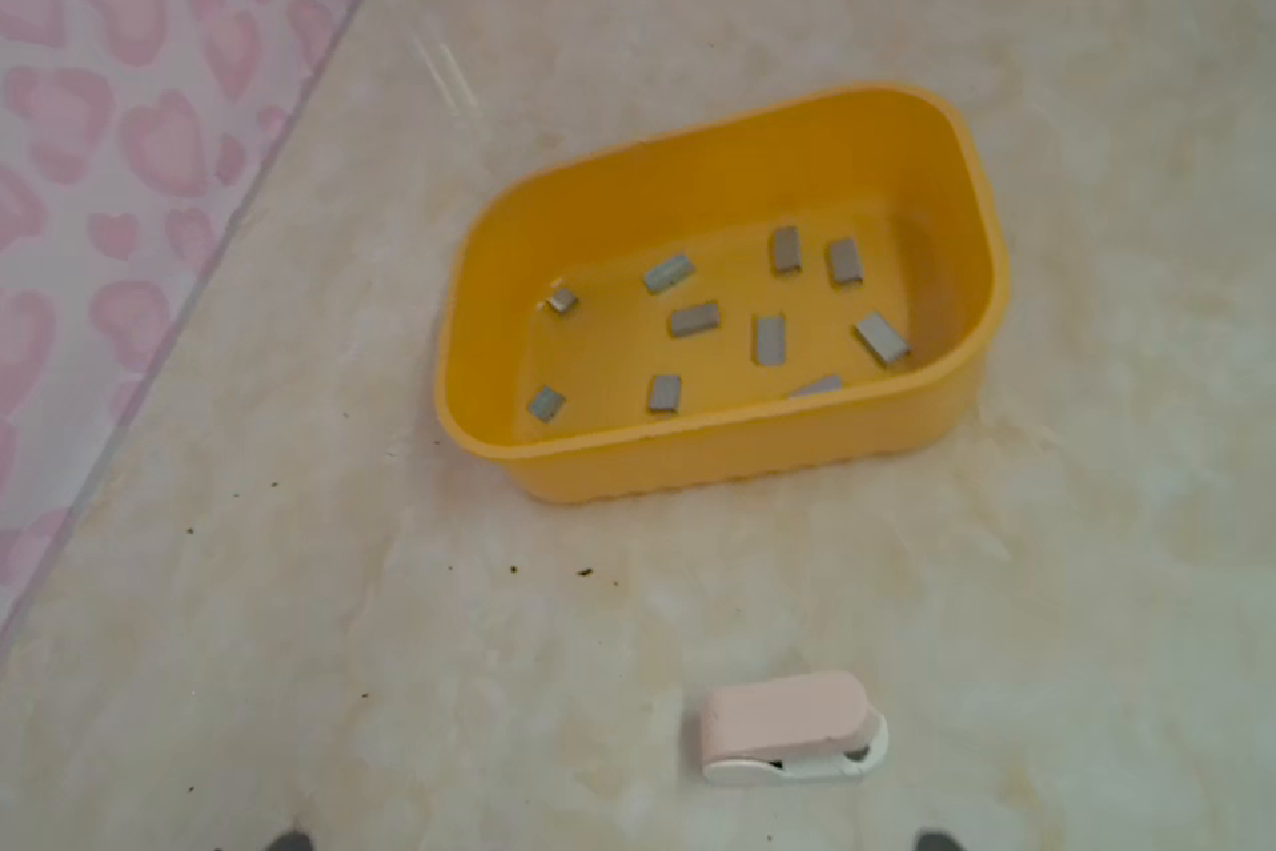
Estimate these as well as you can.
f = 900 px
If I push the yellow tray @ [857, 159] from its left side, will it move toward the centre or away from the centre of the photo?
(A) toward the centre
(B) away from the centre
B
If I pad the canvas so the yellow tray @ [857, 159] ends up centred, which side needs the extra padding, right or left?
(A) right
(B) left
A
